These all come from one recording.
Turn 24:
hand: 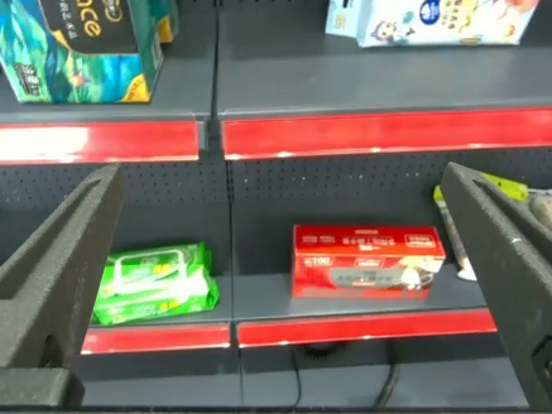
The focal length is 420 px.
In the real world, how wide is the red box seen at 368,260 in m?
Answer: 0.128 m
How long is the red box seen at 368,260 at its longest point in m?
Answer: 0.238 m
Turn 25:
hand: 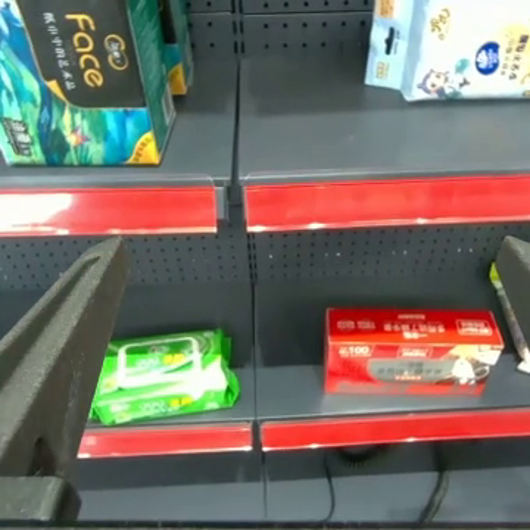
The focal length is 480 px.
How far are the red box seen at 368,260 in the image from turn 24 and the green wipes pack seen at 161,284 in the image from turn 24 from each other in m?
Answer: 0.339 m
